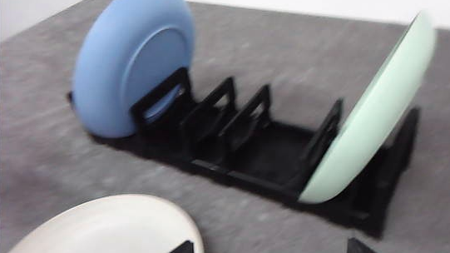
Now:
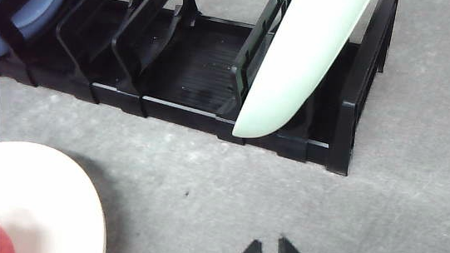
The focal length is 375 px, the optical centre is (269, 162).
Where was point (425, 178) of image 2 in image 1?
[441, 248]
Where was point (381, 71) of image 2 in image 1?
[406, 169]
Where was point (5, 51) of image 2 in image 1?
[132, 133]
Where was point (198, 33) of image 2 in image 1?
[268, 133]
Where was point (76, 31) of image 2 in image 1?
[193, 124]
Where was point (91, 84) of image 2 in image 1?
[192, 160]
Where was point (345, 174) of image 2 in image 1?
[379, 239]
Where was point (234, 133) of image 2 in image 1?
[300, 198]
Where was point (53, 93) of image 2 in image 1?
[161, 165]
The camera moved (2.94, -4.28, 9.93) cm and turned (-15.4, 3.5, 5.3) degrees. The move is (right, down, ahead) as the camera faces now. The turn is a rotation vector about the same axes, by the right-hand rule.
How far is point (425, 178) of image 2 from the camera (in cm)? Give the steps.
Same point in image 1: (441, 248)
Lens distortion: small
Without the rotation = (441, 248) rotated by (15.4, -3.5, -5.3) degrees = (413, 131)
Disparity in y = 131 - 178 = -47 px
Pixels from centre = 131 - 162 = -31 px
Depth = (focal length * move down - pixels from centre * move ahead) / disparity = (375 * (-4.28) - (-31) * 9.93) / (-47) = (-1605 - (-307.83)) / (-47) = -1297.17 / (-47) = 27.6 cm
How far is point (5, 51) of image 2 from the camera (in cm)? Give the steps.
Same point in image 1: (132, 133)
Lens distortion: small
Without the rotation = (132, 133) rotated by (15.4, -3.5, -5.3) degrees = (90, 40)
Disparity in x = 90 - 5 = 85 px
Pixels from centre = 90 - 269 = -179 px
Depth = (focal length * move right - pixels from centre * move ahead) / disparity = (375 * 2.94 - (-179) * 9.93) / 85 = (1102.5 - (-1777.47)) / 85 = 2879.97 / 85 = 33.9 cm
